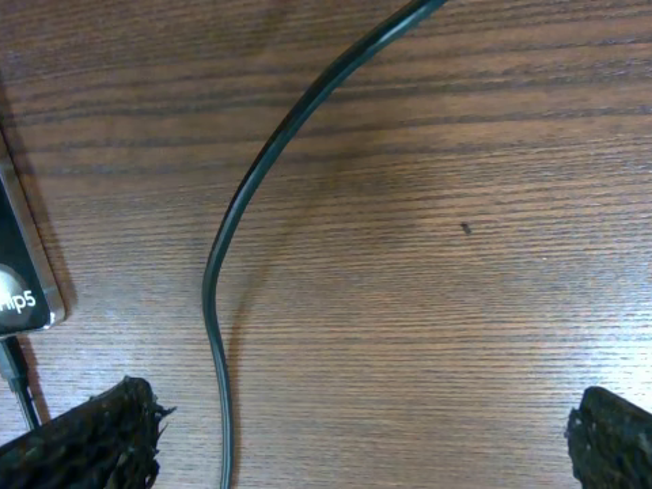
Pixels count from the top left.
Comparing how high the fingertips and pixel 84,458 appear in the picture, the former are higher.
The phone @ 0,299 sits 187 mm from the gripper's fingertips.
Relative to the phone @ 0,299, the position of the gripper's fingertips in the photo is lower.
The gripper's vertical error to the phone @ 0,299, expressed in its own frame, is 30 mm down.
